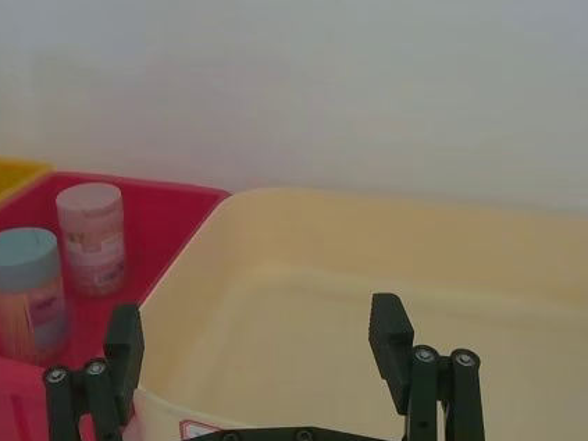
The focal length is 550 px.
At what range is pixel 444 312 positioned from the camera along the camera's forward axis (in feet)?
1.386

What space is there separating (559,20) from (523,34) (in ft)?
0.076

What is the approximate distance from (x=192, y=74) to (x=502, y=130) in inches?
10.23

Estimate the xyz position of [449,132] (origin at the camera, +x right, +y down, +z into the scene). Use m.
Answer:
(0.123, -0.070, 0.445)

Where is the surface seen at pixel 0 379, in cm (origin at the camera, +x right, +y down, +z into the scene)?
(-13.9, 7.6, 24.9)

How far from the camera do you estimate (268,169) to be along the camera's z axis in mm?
499

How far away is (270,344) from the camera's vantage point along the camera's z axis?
0.388 m

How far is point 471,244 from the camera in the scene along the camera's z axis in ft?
1.401

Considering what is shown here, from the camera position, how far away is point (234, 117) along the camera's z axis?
48.6 cm

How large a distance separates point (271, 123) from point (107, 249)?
180 millimetres

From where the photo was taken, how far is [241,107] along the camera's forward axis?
0.480 m

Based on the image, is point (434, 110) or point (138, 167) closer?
point (434, 110)

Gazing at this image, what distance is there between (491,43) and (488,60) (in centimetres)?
1.2

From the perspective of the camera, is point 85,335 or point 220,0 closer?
point 85,335

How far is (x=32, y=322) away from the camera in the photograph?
1.095 ft

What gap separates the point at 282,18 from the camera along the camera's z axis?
1.433 feet

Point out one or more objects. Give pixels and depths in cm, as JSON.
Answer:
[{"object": "cream plastic tub", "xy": [513, 269], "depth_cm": 42.6}]

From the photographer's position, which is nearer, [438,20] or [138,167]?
[438,20]
